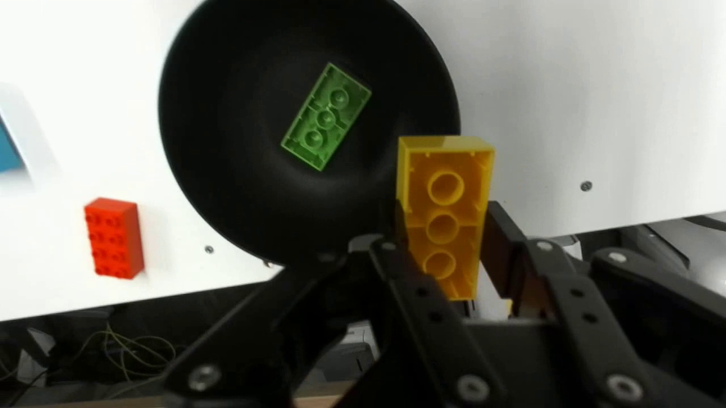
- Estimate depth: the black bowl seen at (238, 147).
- ~11.4 in.
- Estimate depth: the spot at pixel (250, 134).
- ~11.6 in.
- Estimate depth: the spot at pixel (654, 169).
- ~11.3 in.
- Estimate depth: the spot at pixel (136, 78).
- ~11.9 in.
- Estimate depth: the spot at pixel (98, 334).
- ~53.4 in.
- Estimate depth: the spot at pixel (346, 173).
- ~11.8 in.
